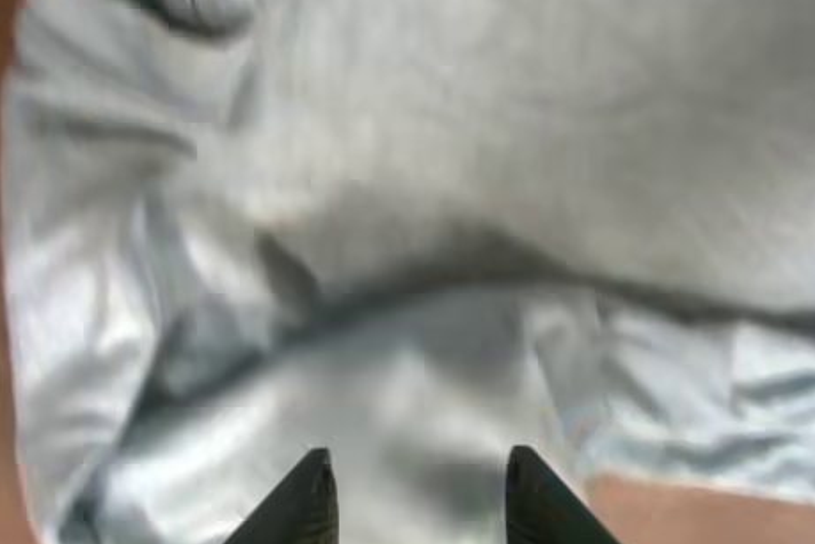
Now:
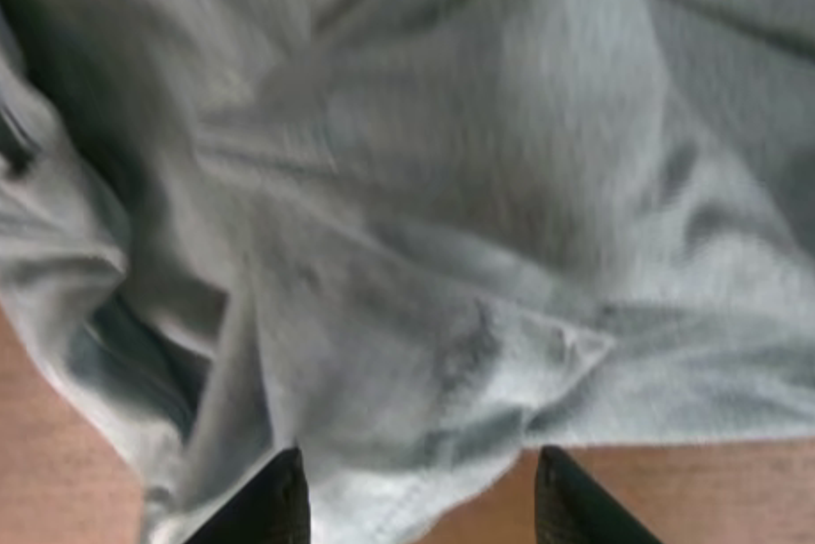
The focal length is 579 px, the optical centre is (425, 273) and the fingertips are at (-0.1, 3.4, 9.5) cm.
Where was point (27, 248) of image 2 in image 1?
[120, 107]
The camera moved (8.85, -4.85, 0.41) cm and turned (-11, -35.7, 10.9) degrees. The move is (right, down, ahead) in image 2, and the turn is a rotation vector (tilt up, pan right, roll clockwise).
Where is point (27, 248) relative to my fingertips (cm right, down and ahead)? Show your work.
Same point in image 1: (120, 107)
Lens distortion: small
Corrected for the turn = (120, 107) rotated by (11, 35.7, -10.9) degrees = (464, 31)
Disparity in x = 464 − 27 = 437 px
Pixels from centre = 464 − 425 = 39 px
Depth = (focal length × move right − pixels from centre × move ahead) ÷ disparity = (579 × 8.85 − 39 × 0.41) ÷ 437 = (5124.15 − 15.99) ÷ 437 = 5108.16 ÷ 437 = 11.7 cm
Right of the camera ≈ -8.2 cm
Down from the camera ≈ -0.5 cm
Offset = (right, down, depth) − fingertips = (-8.2, -0.5, 11.7) − (-0.1, 3.4, 9.5) = (-8.1, -3.9, 2.2) cm
Between the fingers? no
